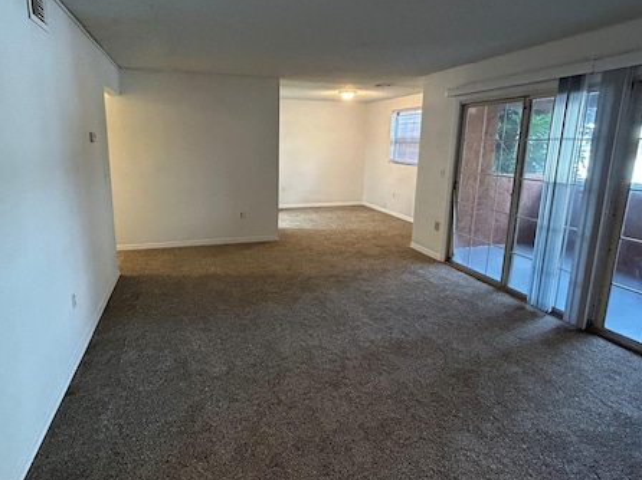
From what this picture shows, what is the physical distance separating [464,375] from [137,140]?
4.52 meters

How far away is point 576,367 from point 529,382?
0.47 metres

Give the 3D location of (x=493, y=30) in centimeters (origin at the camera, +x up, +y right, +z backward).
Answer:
(162, 131, -293)

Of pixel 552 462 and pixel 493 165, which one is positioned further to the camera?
pixel 493 165

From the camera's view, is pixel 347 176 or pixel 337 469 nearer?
pixel 337 469

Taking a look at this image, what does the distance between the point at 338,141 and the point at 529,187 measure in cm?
519

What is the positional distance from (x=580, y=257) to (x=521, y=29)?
6.10ft

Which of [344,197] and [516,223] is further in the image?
[344,197]

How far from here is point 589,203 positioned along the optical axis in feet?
10.4

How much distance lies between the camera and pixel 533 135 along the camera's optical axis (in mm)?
3693

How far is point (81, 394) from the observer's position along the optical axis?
2273 mm

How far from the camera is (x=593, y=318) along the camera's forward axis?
10.9 feet

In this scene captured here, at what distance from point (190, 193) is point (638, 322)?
191 inches

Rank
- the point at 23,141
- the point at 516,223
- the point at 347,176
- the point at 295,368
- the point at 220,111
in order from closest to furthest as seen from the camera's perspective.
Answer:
the point at 23,141 → the point at 295,368 → the point at 516,223 → the point at 220,111 → the point at 347,176

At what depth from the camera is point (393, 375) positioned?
260cm

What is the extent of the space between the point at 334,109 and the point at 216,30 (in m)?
5.57

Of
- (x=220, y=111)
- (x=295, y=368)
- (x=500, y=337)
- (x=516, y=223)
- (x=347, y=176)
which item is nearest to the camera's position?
(x=295, y=368)

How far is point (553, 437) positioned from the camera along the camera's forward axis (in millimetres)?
2147

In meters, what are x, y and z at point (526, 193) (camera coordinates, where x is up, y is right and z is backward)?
(0.47, 1.97, -3.82)

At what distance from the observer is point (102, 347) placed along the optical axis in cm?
276

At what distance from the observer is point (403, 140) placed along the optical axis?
24.3 feet

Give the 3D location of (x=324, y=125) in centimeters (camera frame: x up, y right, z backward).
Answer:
(253, 5, -822)

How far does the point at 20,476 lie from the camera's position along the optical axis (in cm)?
169
